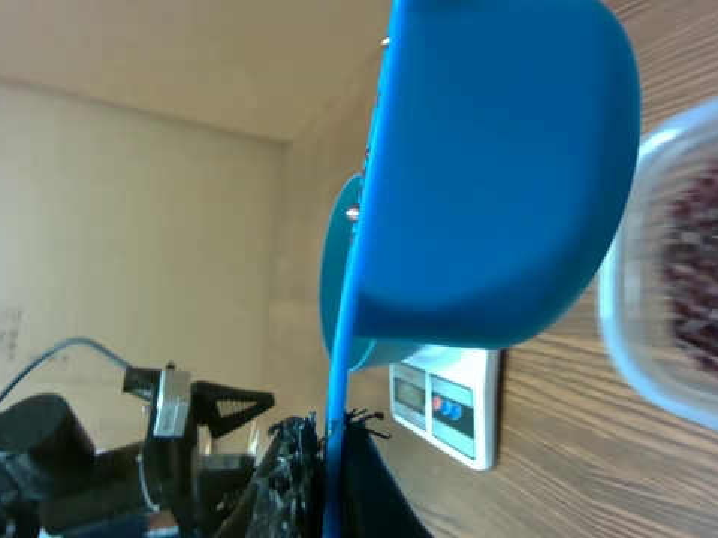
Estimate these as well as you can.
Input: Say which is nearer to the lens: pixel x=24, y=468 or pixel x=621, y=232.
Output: Pixel x=621, y=232 is nearer the lens.
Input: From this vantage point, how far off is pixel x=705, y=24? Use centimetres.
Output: Roughly 26.2 centimeters from the viewpoint.
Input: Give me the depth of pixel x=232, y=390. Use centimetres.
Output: It's 48.5 centimeters away.
